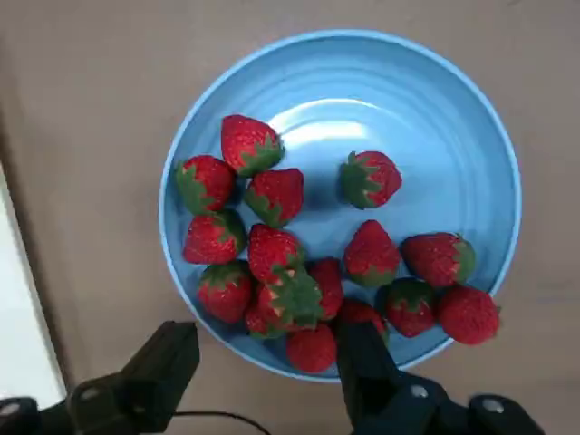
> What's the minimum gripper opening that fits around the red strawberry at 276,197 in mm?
32 mm
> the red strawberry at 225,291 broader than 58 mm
no
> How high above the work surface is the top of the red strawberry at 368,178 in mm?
36 mm
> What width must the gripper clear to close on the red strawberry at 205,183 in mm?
29 mm
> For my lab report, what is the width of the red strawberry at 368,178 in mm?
32 mm
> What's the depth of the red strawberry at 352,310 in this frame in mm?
210 mm
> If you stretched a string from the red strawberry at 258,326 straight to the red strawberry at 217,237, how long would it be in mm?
56 mm
